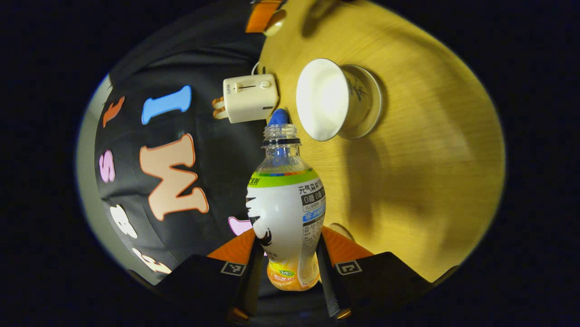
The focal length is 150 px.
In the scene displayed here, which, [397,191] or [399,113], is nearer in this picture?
[399,113]

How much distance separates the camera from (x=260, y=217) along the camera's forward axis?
0.292 feet

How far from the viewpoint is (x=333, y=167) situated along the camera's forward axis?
264mm

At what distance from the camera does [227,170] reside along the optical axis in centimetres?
62.6

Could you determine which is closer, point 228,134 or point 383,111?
point 383,111

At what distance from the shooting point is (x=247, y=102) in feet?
1.398

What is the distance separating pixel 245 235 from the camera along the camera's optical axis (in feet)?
0.353

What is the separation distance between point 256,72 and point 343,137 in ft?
2.462

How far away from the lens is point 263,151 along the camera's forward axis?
702mm

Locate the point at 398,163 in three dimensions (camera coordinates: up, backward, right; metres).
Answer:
(0.003, -0.135, 0.125)

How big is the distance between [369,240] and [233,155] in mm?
636

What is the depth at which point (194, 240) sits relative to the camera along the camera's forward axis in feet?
1.740

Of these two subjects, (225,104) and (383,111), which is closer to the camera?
(383,111)

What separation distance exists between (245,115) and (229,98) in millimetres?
125

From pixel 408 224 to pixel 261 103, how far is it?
0.522 metres

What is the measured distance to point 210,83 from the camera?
0.552 m

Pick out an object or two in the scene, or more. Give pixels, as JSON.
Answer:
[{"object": "open teacup", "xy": [327, 100]}]

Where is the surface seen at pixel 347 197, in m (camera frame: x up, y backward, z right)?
(-0.063, -0.241, 0.101)
